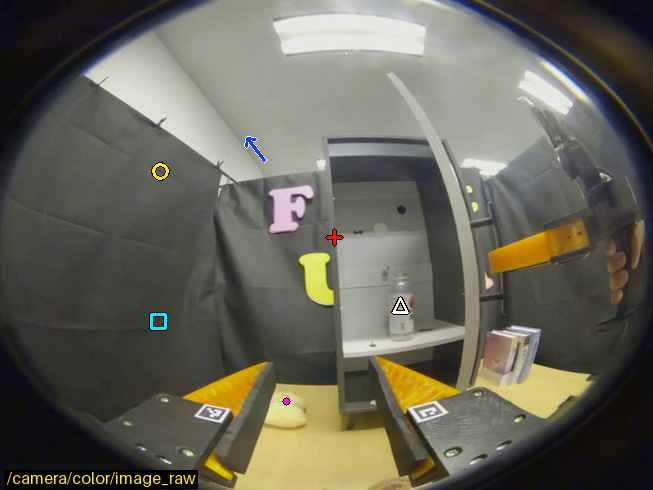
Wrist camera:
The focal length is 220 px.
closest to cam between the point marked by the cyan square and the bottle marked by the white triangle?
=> The bottle marked by the white triangle
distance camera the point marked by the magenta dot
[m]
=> 0.520 m
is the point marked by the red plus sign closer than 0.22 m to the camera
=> No
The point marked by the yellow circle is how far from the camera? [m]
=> 0.769 m
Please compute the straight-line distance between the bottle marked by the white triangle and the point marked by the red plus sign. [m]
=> 0.268 m
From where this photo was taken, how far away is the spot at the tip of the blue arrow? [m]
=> 2.372 m
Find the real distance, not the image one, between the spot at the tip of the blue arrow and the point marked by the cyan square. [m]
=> 2.617 m
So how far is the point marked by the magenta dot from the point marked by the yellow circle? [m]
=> 1.223 m
